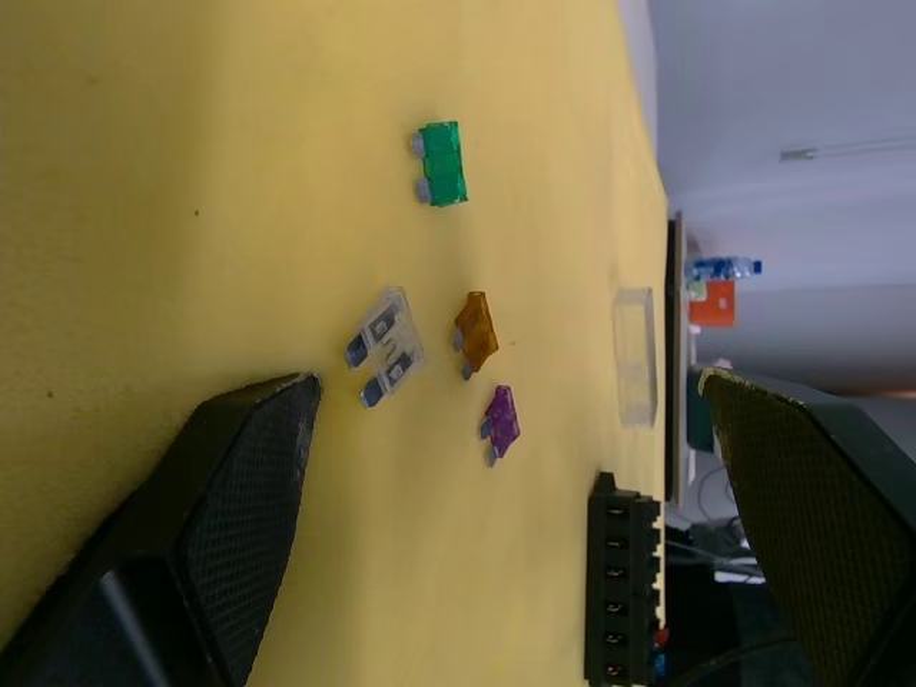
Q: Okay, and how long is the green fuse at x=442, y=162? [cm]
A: 1.9 cm
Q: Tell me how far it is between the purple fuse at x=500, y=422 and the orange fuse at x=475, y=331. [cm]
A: 3.2 cm
